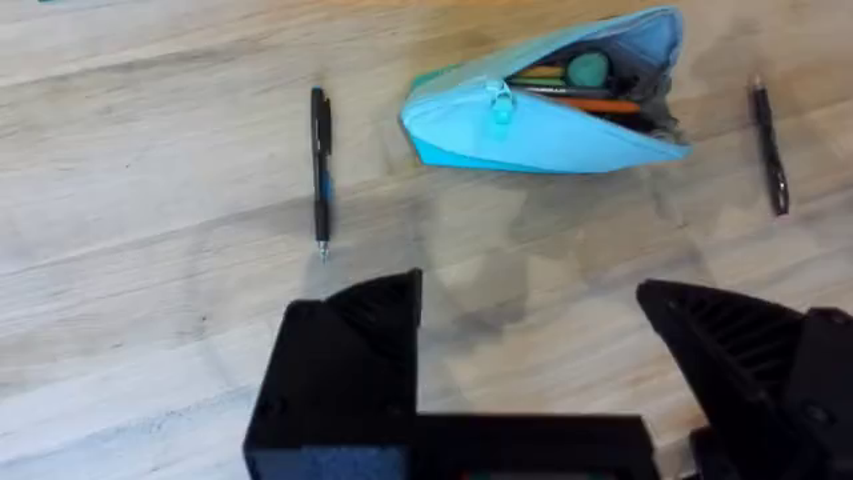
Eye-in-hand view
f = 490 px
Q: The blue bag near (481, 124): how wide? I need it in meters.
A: approx. 0.114 meters
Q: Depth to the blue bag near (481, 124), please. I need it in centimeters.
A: approx. 37.1 centimeters
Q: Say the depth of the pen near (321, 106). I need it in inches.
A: approx. 16.0 inches
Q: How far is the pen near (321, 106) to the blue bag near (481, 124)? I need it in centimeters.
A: approx. 13.6 centimeters
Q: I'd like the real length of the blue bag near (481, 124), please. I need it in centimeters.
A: approx. 23.2 centimeters
